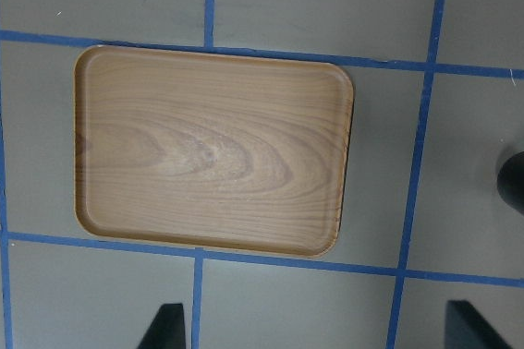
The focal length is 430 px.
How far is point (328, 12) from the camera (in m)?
0.451
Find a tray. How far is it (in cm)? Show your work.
Pixel: (215, 150)
Endpoints: (76, 140), (345, 161)
Span in pixels = sqrt((345 - 76)^2 + (161 - 140)^2) = 270 px
Actual span ≈ 30.7 cm
Distance = focal length * actual span / span in pixels = 430 * 30.7 / 270 = 48.9 cm
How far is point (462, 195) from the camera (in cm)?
48.3
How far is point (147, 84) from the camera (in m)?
0.474
